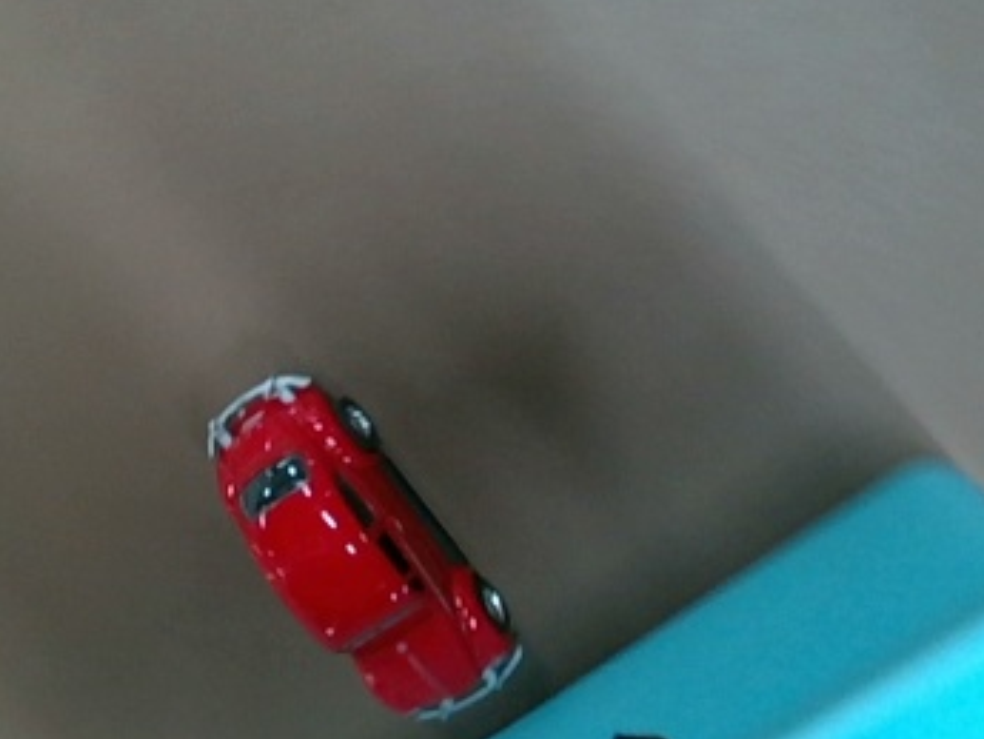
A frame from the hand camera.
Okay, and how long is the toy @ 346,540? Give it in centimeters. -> 11.2 centimeters.
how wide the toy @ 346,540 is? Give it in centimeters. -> 5.1 centimeters.
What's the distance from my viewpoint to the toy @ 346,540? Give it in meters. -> 0.302 meters.
